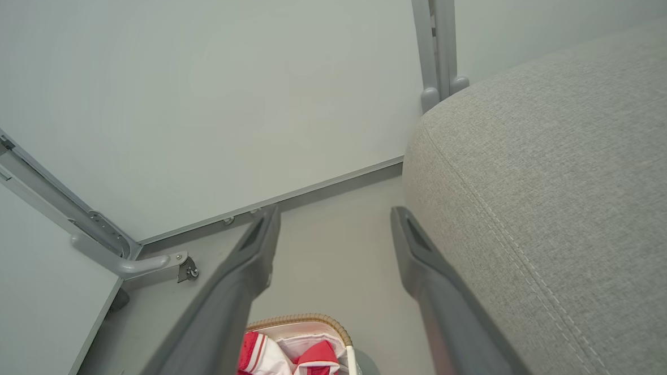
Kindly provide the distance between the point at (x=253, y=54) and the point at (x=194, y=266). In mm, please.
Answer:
approx. 579 mm
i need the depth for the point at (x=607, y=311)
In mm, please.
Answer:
approx. 157 mm
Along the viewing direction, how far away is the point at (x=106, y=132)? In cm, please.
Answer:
approx. 61.9 cm
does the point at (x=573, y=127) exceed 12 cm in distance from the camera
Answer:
yes
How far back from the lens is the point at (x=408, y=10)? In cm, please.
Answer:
approx. 53.5 cm
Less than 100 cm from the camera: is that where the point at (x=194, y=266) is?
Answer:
yes
